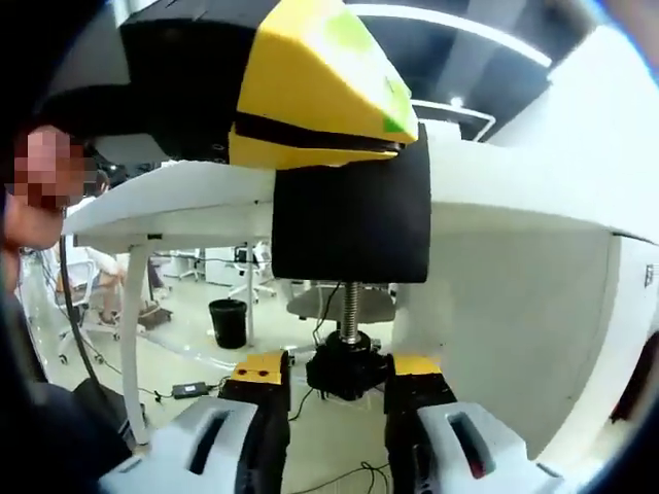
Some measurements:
<question>How far does the camera sit from the black knob seen at (349, 373)? Report lengths in cm. Reply in plain English.</question>
<answer>The distance from the camera to the black knob seen at (349, 373) comes out to 8.2 cm.</answer>
<question>The point at (430, 187) and the black waste bin seen at (228, 322): which one is nearer to the camera? Reply in plain English.</question>
<answer>For the point at (430, 187) versus the black waste bin seen at (228, 322), closer to the camera is the point at (430, 187).</answer>
<question>How much is the distance from the black knob seen at (349, 373) to the black waste bin seen at (228, 322)? Report lengths in cm. Reply in plain English.</question>
<answer>The black waste bin seen at (228, 322) lies at a distance from the black knob seen at (349, 373) of about 137.2 cm.</answer>
<question>Give an estimate of the distance between the point at (336, 212) and the point at (324, 315). Report lengths in cm. Reply in plain English.</question>
<answer>The 3D distance between the point at (336, 212) and the point at (324, 315) comes to 67.9 cm.</answer>
